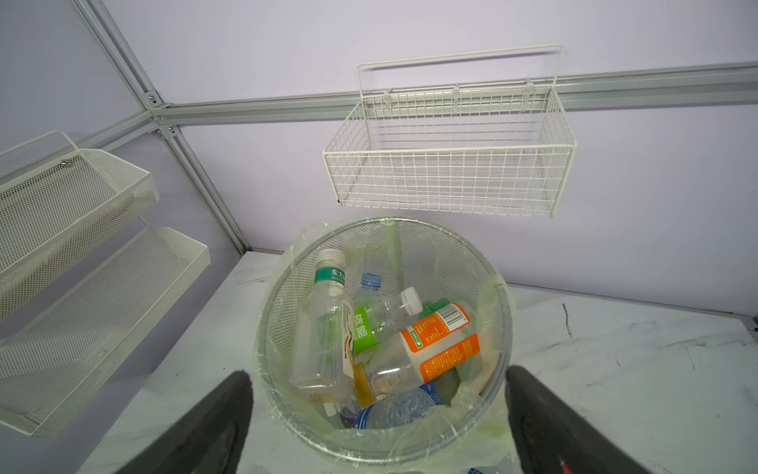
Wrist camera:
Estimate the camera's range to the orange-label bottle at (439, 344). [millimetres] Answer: Around 293 millimetres
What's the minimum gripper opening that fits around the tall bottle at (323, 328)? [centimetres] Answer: Around 6.4 centimetres
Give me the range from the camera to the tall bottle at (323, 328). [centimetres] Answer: Around 28.7 centimetres
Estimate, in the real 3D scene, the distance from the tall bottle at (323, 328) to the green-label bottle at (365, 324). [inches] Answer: Around 2.5 inches
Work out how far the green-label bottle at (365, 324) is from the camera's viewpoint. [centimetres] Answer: Around 33.1 centimetres
